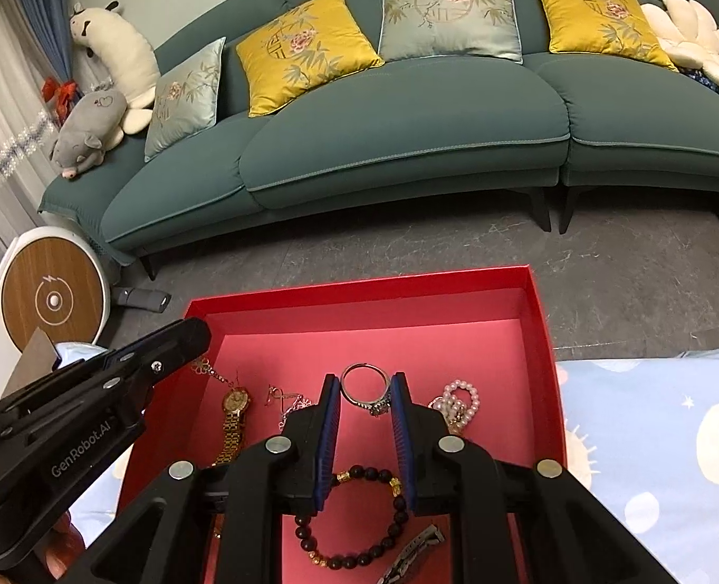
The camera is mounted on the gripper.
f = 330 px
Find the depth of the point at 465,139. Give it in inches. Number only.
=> 20.3
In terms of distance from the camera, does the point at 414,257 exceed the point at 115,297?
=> no
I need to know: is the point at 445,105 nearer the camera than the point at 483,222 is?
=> yes
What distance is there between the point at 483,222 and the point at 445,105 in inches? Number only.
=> 14.8
